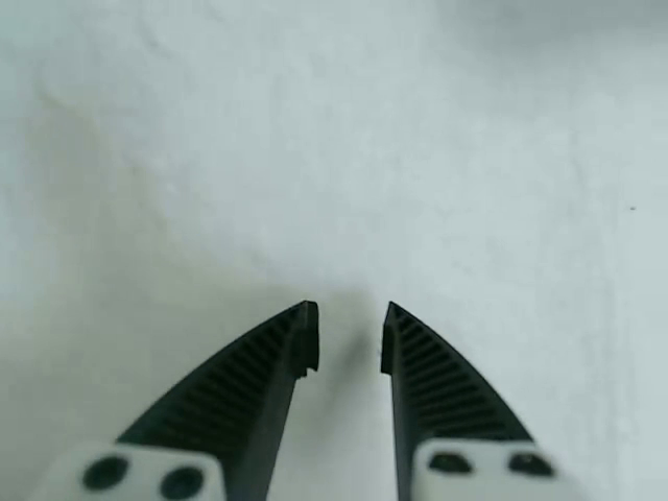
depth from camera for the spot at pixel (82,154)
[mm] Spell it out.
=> one hundred forty millimetres
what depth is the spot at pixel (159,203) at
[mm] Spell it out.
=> one hundred thirty-nine millimetres
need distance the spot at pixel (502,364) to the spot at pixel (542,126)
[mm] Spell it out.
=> sixty-eight millimetres
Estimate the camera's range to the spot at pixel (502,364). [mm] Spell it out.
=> one hundred thirty-one millimetres
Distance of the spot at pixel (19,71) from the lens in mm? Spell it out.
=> one hundred forty-two millimetres
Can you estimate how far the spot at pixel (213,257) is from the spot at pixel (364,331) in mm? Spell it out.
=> forty-nine millimetres
